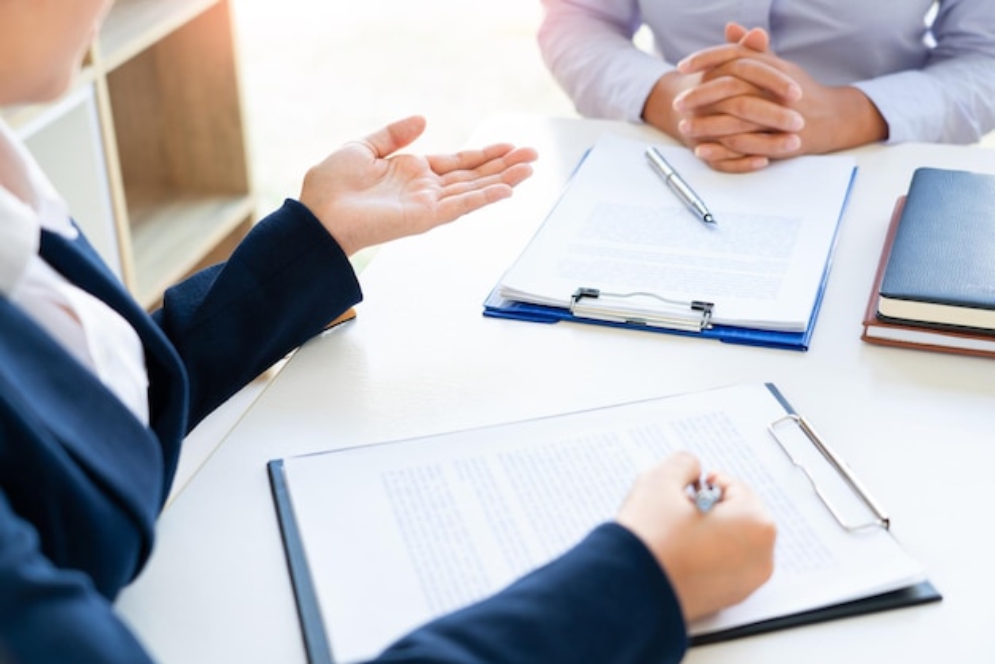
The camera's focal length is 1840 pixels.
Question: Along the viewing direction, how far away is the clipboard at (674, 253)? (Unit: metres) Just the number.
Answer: 1.30

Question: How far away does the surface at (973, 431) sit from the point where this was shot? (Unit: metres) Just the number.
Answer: 1.13

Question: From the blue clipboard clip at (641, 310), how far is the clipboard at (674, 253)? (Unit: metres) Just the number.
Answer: 0.08

